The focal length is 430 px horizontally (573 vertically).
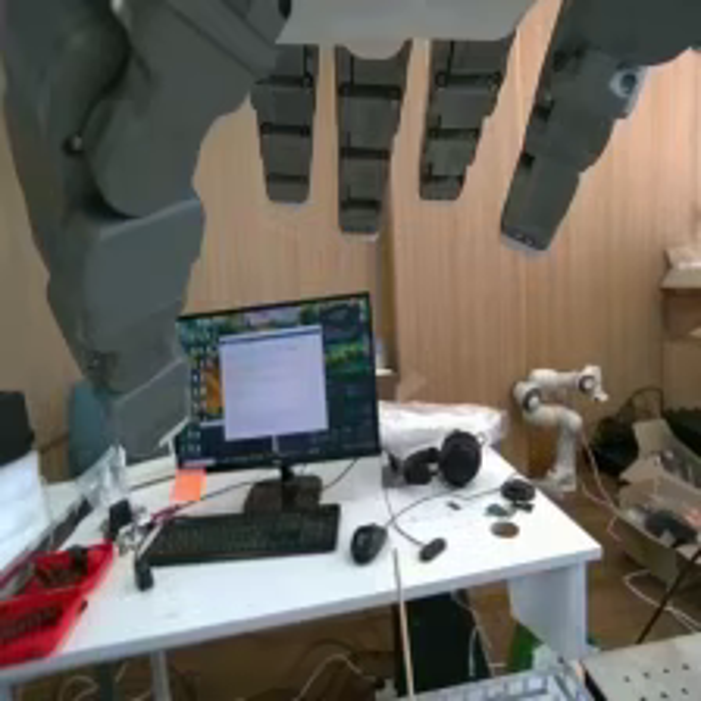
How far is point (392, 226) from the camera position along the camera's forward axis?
2.625 metres

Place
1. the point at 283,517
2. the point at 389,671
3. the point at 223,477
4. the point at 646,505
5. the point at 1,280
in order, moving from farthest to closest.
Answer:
the point at 1,280 > the point at 646,505 > the point at 389,671 > the point at 223,477 > the point at 283,517

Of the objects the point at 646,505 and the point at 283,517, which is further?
the point at 646,505

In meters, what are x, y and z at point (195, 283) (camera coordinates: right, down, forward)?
(-0.999, -0.311, 2.682)

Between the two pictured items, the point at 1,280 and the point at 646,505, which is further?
the point at 1,280

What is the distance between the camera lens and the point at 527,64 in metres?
2.724

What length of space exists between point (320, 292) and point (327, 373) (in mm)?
1697

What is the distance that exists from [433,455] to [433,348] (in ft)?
4.954

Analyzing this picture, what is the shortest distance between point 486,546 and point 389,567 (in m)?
0.203

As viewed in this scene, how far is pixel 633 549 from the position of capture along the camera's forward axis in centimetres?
195.4

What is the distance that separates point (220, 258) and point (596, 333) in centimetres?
251.0

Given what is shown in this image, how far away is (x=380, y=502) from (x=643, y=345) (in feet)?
8.833

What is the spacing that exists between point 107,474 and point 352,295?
29.25 inches

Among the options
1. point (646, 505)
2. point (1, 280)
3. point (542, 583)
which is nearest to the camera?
point (542, 583)

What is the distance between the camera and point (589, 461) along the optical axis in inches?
117.06

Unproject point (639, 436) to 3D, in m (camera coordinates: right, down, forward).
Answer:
(1.583, 0.367, 2.362)

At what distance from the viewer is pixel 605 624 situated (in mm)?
1730

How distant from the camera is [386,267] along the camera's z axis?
2.783m

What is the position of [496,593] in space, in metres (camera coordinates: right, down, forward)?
(0.648, 0.846, 1.961)

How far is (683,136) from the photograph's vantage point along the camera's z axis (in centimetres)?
285.3

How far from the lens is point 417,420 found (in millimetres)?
1201

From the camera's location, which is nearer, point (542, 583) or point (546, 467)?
point (542, 583)

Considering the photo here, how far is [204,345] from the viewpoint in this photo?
3.745ft
